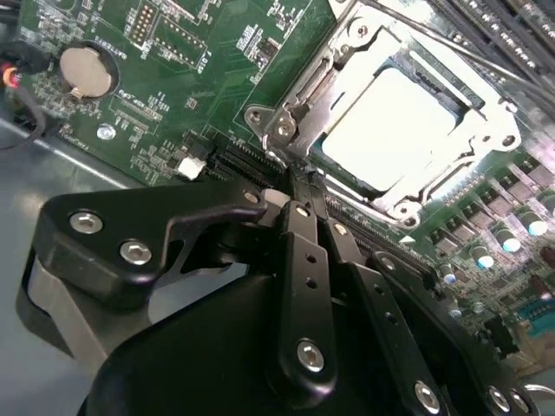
**Question:** Find the distance between point (319,92) and the camera.
**Answer:** Approx. 0.134 m.

**Question:** What's the camera depth reading for point (109,292)?
**Answer:** Approx. 0.065 m.

**Question:** What's the depth to point (24,218)?
**Answer:** Approx. 0.148 m.

**Question:** Is point (499,108) nearer to the point the photo was taken from than point (62,133)?
**Answer:** Yes.

**Question:** Give me the range from the camera to point (377,139).
**Answer:** Approx. 0.142 m.

**Question:** In three-dimensional space, how far apart are point (24,218) and point (319,92)?
**Answer:** Approx. 0.136 m.

**Question:** What depth does the camera see point (166,250) at?
**Answer:** Approx. 0.075 m.

**Question:** If I drew a straight line from point (62,133) to point (166,250), how long would it be?
**Answer:** Approx. 0.122 m.

